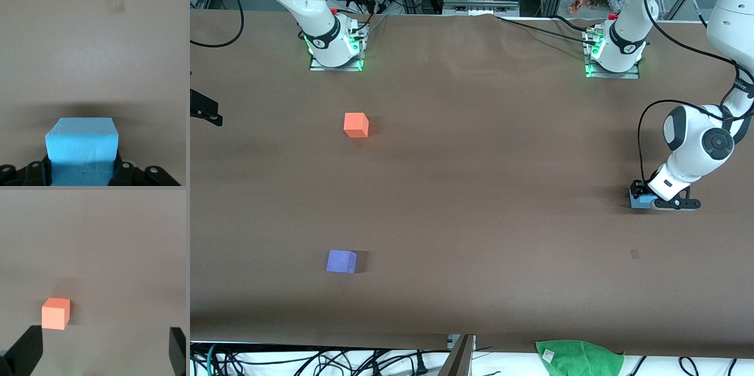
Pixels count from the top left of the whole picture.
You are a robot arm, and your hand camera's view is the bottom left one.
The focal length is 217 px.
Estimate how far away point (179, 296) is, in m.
0.614
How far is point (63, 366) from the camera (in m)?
0.668
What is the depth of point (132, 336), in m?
0.643
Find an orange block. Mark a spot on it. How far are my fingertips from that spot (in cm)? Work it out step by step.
Where the fingertips would meet: pixel (107, 331), depth ≈ 16.4 cm
Orange block: pixel (56, 314), depth ≈ 56.4 cm
Ahead = object depth - fingertip depth = 56.4 - 16.4 = 40.0 cm
Right of the fingertips ≈ -16.0 cm
Down from the fingertips ≈ 10.2 cm
Total distance = sqrt(ahead^2 + right^2 + down^2) = sqrt(40.0^2 + (-16.0)^2 + 10.2^2) = 44.3 cm
